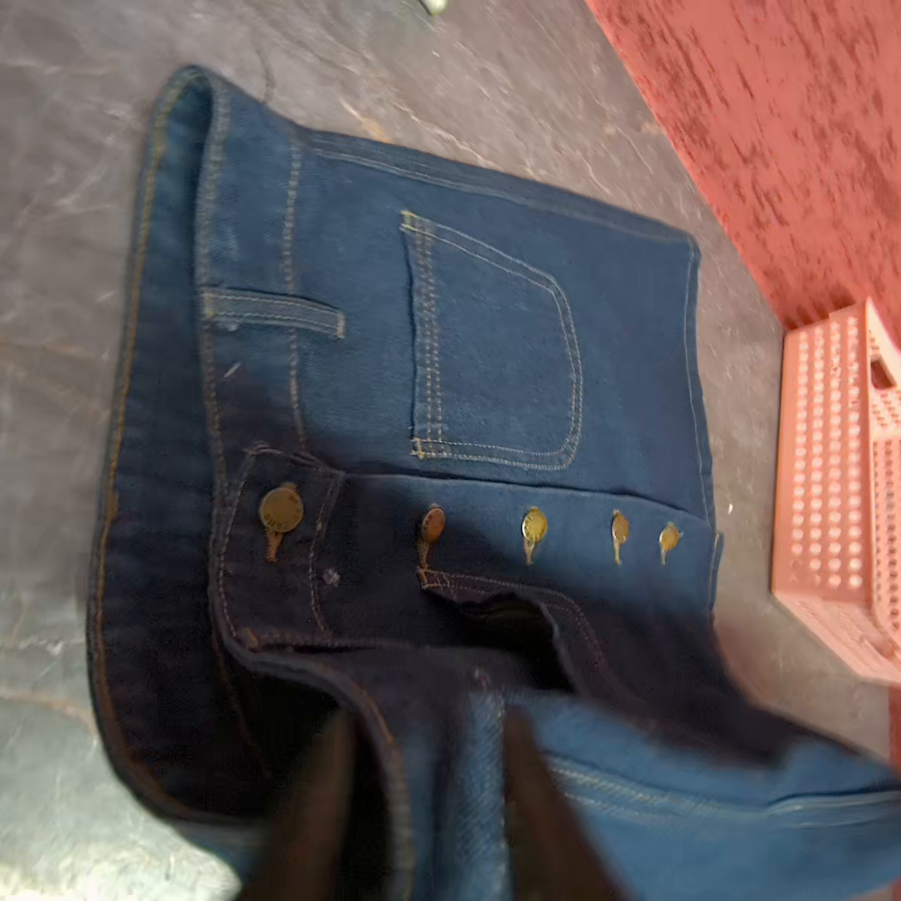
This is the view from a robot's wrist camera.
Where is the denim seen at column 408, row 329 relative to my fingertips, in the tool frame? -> left 6 mm / up 20 mm / forward 200 mm
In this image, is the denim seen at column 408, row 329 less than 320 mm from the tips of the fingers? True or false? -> true
